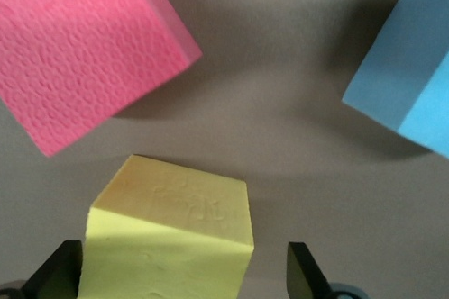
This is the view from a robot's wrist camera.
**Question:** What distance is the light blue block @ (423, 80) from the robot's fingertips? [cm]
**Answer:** 12.4

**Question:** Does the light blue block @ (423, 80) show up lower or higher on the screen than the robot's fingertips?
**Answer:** Higher

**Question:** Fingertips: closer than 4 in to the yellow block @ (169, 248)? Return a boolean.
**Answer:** True

